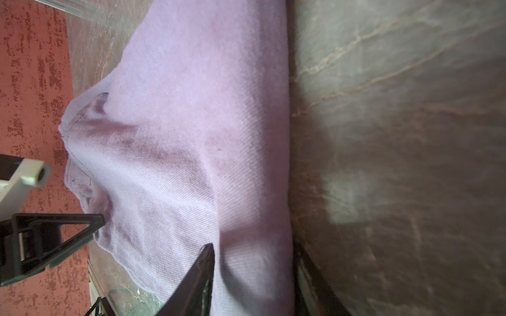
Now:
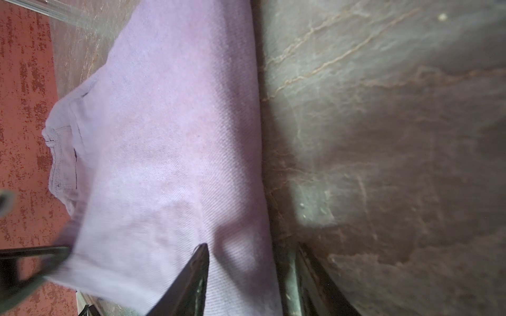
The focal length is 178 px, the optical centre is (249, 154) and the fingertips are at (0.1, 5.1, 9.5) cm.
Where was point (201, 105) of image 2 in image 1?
[226, 118]
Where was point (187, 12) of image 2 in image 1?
[211, 8]
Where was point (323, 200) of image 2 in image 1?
[363, 237]
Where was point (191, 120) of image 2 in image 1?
[213, 128]
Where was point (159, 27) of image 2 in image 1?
[176, 22]
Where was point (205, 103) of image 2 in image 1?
[231, 117]
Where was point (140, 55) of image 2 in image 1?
[156, 53]
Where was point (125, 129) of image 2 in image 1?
[139, 129]
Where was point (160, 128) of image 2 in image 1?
[180, 132]
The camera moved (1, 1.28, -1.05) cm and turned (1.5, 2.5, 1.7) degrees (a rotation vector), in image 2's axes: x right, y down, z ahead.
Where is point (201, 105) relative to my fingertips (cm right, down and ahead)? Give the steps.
In image 1: (226, 118)
Lens distortion: small
With the camera's turn undone = (226, 118) rotated by (-1.5, -2.5, -1.7) degrees = (217, 123)
Shift in y = 123 − 105 = 18 px
Pixels from centre = 123 − 154 = -31 px
Depth = (focal length × move down − pixels from centre × move ahead) ÷ shift = (178 × 1.28 − (-31) × (-1.05)) ÷ 18 = (227.84 − 32.55) ÷ 18 = 195.29 ÷ 18 = 10.8 cm
Right of the camera ≈ -3.0 cm
Down from the camera ≈ -2.8 cm
Offset = (right, down, depth) − fingertips = (-3.0, -2.8, 10.8) − (0.1, 5.1, 9.5) = (-3.1, -7.9, 1.3) cm
Would the fingertips close on that exact spot? no
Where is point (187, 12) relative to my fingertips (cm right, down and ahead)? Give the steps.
In image 1: (211, 8)
Lens distortion: small
With the camera's turn undone = (211, 8) rotated by (-1.5, -2.5, -1.7) degrees = (199, 15)
Shift in x = 199 − 187 = 12 px
Pixels from centre = 199 − 249 = -50 px
Depth = (focal length × move right − pixels from centre × move ahead) ÷ shift = (178 × 1 − (-50) × (-1.05)) ÷ 12 = (178 − 52.5) ÷ 12 = 125.5 ÷ 12 = 10.5 cm
Right of the camera ≈ -3.7 cm
Down from the camera ≈ -7.8 cm
Offset = (right, down, depth) − fingertips = (-3.7, -7.8, 10.5) − (0.1, 5.1, 9.5) = (-3.8, -12.9, 1.0) cm
Would the fingertips close on that exact spot? no
